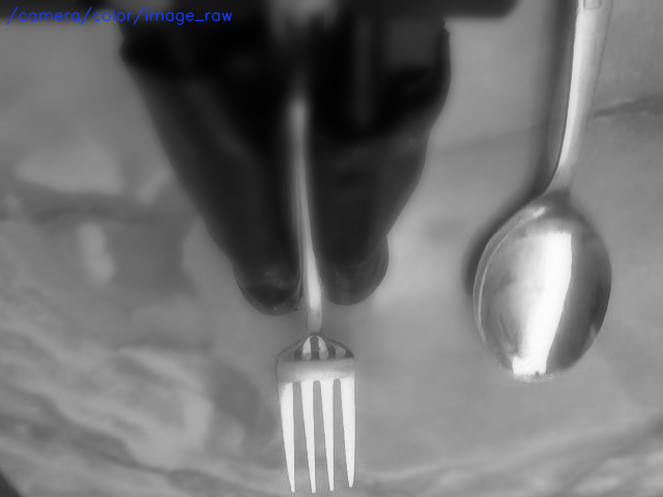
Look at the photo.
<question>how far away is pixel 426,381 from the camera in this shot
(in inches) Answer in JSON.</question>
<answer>{"answer_in": 6.7}</answer>
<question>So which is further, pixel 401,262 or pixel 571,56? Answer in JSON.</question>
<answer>{"answer": "pixel 401,262"}</answer>
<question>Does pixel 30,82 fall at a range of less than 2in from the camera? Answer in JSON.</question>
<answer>{"answer": false}</answer>
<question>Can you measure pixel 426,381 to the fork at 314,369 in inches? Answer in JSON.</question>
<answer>{"answer_in": 2.3}</answer>
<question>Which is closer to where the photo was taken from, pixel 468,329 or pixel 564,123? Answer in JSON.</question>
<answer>{"answer": "pixel 564,123"}</answer>
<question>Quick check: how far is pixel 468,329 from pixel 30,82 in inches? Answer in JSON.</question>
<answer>{"answer_in": 6.1}</answer>
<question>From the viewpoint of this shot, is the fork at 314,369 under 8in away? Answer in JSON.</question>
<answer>{"answer": true}</answer>
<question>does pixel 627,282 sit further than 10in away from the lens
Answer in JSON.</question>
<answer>{"answer": false}</answer>
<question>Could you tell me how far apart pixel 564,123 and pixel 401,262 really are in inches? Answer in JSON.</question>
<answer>{"answer_in": 2.3}</answer>
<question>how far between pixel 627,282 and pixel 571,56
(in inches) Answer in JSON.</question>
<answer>{"answer_in": 3.0}</answer>
